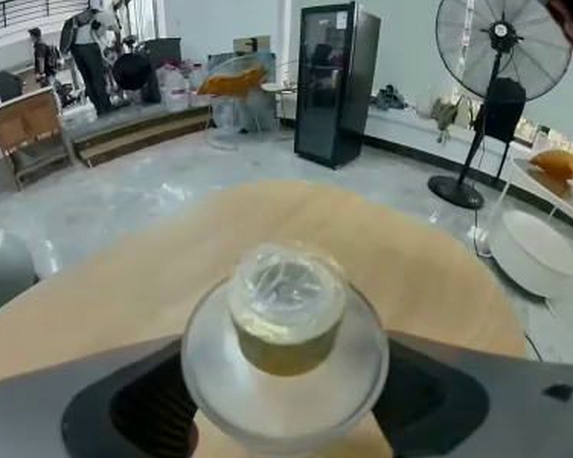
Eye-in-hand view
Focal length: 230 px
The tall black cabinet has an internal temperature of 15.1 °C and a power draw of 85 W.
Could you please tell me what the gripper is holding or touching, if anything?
A round, translucent object with a clear, plastic-like top
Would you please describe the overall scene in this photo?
The photo looks over a light wooden tabletop into a bright room with a shiny grey floor. A tall black cabinet and other furnishings stand along the far side of the room. At the upper left, there are people and assorted items on a raised area with a step.
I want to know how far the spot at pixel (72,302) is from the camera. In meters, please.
approximately 0.21 m
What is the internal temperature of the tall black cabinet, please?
15.1 °C
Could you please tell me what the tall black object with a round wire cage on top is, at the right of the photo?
A standing fan
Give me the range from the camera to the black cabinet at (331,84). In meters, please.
approximately 1.31 m
